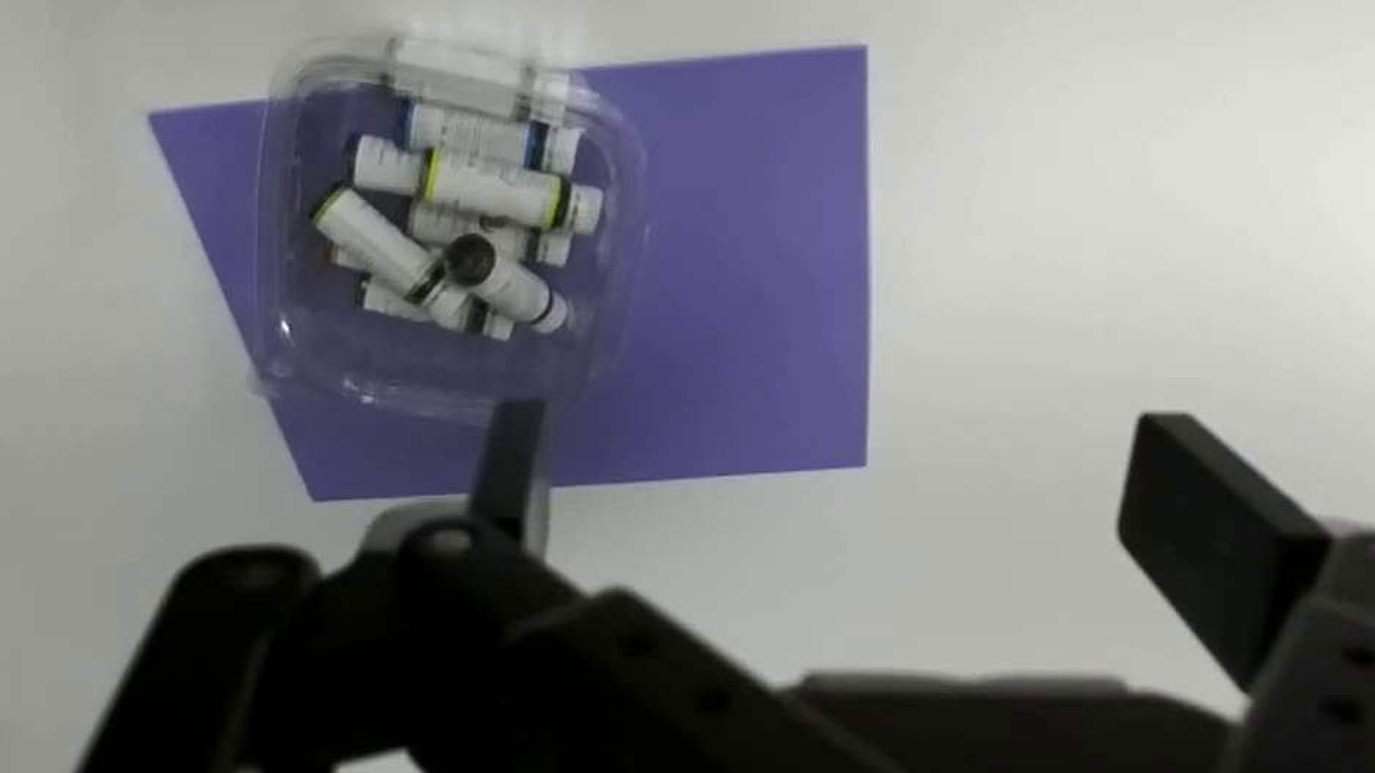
I want to know how far the plastic container at (x=376, y=365) is from the camera. Give it in cm.
around 58 centimeters
Can you estimate how wide the plastic container at (x=376, y=365) actually is, in cm?
around 18 centimeters
distance the plastic container at (x=376, y=365) and the purple sheet at (x=753, y=258)
Give it in cm.
around 21 centimeters
What depth would a depth sensor at the camera report for the purple sheet at (x=753, y=258), in cm?
around 54 centimeters
